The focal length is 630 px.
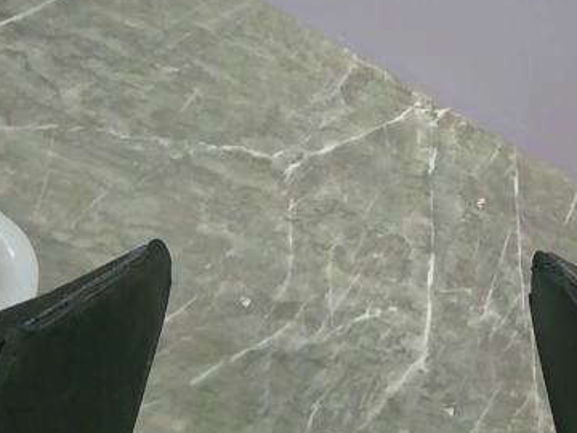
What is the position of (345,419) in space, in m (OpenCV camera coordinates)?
(0.040, 0.140, 0.439)

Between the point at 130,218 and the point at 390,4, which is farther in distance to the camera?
the point at 390,4

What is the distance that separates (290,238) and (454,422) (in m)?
0.19

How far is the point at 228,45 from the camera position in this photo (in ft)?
1.76

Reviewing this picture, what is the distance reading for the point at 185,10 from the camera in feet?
1.75

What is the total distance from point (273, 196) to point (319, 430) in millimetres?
174

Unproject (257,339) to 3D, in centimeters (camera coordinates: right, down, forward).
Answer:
(-2.0, 8.3, 43.9)

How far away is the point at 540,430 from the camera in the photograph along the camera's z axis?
0.49 meters

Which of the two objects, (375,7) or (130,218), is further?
(375,7)

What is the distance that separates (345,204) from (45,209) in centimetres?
22.0

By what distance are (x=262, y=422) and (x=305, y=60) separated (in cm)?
31.1

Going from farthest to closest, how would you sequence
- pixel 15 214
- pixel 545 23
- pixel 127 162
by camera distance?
pixel 545 23
pixel 127 162
pixel 15 214

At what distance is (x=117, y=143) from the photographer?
46.1cm

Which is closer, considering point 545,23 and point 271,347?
point 271,347

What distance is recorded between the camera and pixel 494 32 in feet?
1.73

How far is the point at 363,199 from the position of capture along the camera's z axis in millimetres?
523

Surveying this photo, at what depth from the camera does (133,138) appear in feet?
1.53

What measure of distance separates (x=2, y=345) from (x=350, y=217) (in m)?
0.43

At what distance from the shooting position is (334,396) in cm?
44.2

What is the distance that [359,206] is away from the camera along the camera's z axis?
1.703 feet

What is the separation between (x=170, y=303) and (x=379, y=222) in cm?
18.5

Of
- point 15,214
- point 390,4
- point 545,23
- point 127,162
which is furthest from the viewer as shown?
point 390,4

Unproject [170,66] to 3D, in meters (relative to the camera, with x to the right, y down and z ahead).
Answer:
(-0.091, -0.118, 0.505)
